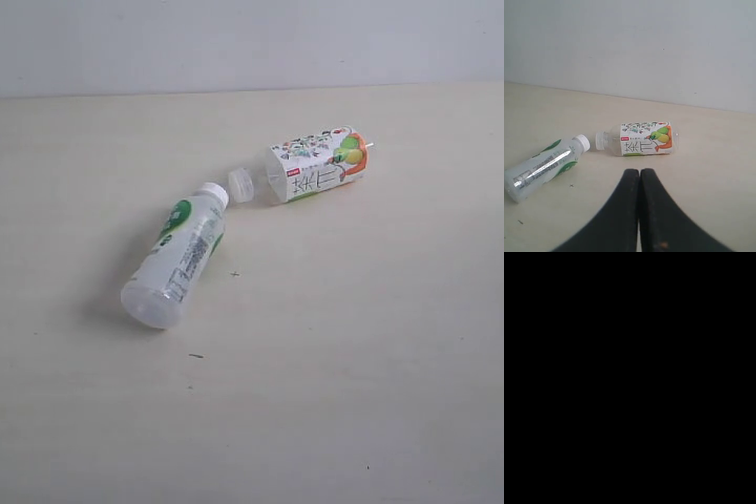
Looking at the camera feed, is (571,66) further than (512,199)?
Yes

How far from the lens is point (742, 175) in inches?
20.57

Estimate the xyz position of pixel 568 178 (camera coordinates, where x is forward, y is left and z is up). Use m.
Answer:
(0.545, 0.127, -0.108)

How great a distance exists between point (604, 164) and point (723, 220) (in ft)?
0.860

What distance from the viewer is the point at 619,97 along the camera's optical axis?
846 mm

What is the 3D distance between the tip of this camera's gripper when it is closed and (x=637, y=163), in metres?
0.453

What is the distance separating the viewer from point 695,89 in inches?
28.97

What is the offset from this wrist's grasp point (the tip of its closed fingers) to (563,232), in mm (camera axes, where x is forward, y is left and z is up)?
(318, 114, -146)

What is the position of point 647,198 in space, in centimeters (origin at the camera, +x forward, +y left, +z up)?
(9.1, -0.6, -2.5)

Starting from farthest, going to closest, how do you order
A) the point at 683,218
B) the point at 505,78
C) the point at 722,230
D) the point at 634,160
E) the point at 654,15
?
1. the point at 505,78
2. the point at 654,15
3. the point at 634,160
4. the point at 722,230
5. the point at 683,218

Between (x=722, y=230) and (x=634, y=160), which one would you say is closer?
(x=722, y=230)

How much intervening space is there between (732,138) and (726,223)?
0.249m

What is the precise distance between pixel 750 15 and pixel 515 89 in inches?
30.65

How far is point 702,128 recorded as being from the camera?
669 millimetres

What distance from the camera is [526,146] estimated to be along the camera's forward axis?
0.644 metres

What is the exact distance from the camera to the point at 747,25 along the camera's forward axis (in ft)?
1.942

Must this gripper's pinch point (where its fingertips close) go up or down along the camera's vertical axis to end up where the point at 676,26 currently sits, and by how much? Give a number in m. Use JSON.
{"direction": "up", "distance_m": 0.284}

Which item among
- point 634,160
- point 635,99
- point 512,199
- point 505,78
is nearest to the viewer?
point 512,199

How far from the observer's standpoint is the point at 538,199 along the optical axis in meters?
0.502

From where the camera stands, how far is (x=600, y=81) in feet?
2.766

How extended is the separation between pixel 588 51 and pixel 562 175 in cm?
41.3

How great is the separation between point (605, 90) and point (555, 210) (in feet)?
1.537

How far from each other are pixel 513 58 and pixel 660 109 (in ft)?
1.823

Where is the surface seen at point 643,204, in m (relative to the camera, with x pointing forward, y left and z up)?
(0.096, -0.005, -0.029)

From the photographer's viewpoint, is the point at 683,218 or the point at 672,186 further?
the point at 672,186

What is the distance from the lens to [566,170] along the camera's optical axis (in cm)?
52.6

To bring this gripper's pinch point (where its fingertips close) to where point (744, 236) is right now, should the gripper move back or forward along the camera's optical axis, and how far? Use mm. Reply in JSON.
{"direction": "forward", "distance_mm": 292}
